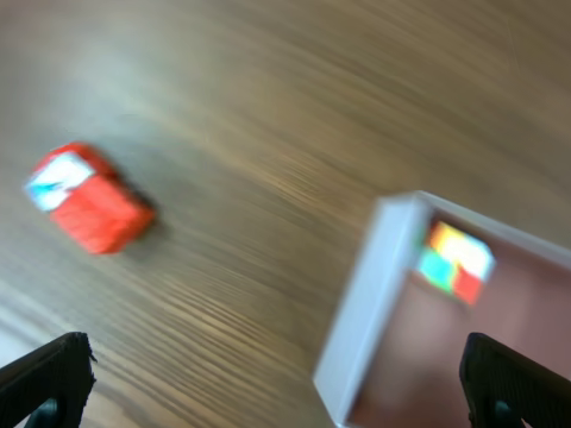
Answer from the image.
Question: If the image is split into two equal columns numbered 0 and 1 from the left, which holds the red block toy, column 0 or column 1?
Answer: Column 0

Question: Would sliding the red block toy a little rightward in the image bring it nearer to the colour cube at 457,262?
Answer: Yes

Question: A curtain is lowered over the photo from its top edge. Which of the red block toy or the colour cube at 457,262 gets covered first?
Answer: The red block toy

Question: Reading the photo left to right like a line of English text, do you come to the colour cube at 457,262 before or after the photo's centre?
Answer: After

